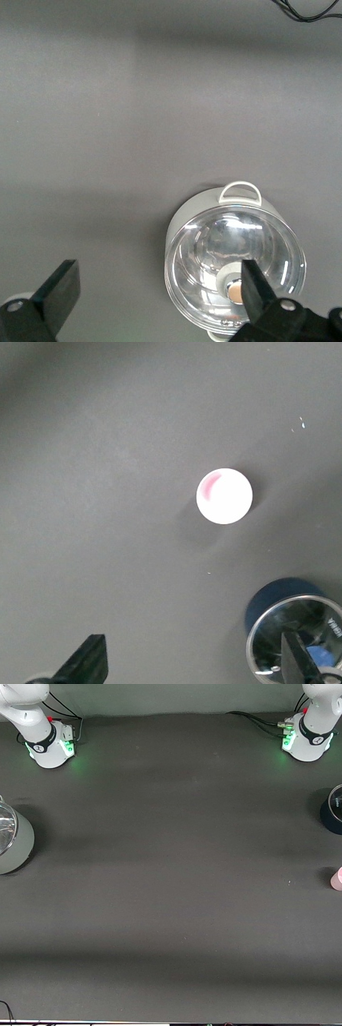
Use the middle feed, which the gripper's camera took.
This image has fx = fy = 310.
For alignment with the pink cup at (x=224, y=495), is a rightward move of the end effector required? Yes.
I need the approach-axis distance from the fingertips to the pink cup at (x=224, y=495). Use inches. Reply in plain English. Ignoring sideways offset, the pink cup at (x=224, y=495) is ahead of the fingertips along the tool axis by 10.8 in.
